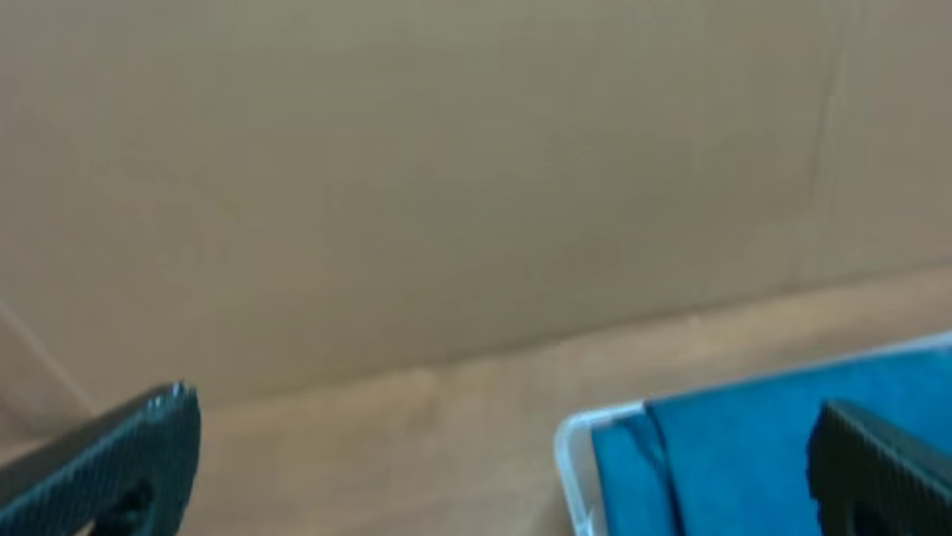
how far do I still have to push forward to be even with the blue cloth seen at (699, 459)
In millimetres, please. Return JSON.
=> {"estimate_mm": 244}
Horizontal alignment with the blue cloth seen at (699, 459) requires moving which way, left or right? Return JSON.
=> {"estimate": "right"}
